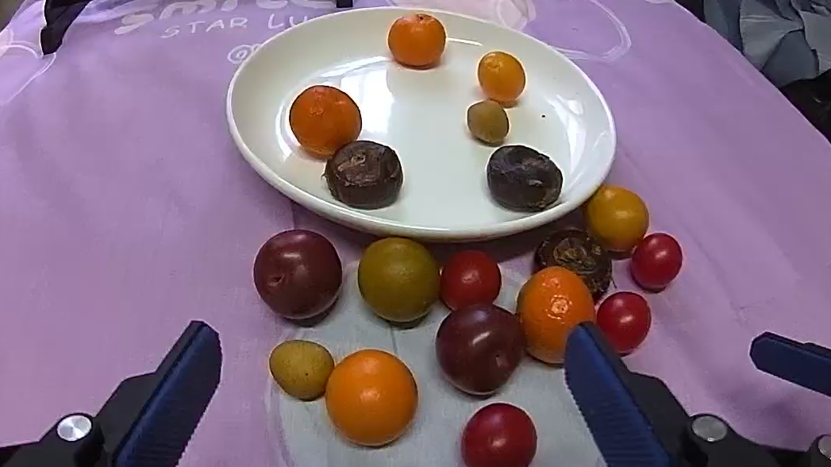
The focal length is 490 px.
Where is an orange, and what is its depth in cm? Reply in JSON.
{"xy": [369, 399], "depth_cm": 17.3}
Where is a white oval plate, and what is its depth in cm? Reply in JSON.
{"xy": [413, 112], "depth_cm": 34.1}
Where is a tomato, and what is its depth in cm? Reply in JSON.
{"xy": [625, 313], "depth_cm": 20.9}
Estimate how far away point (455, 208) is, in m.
0.274
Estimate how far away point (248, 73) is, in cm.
32.0
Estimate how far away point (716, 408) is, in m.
0.189
